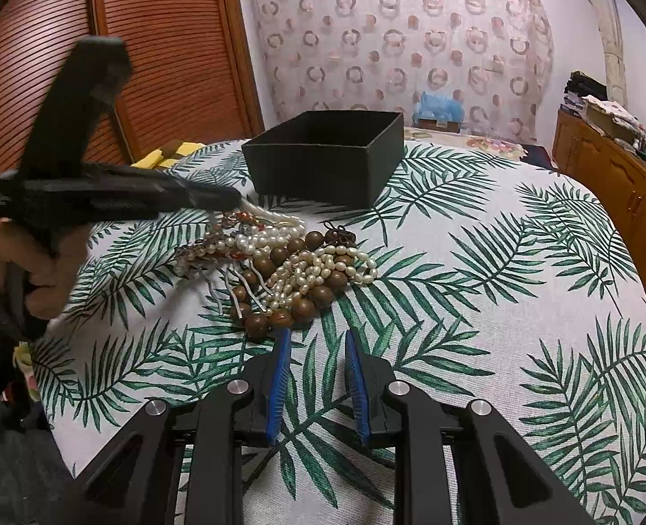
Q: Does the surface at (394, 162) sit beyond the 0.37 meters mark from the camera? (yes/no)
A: No
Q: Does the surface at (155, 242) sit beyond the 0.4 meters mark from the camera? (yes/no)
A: No
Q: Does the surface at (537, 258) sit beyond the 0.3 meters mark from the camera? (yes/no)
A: No
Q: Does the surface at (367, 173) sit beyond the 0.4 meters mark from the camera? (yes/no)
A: No
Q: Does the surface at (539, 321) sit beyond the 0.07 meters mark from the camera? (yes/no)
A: Yes
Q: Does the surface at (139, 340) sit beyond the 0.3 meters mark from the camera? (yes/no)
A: No
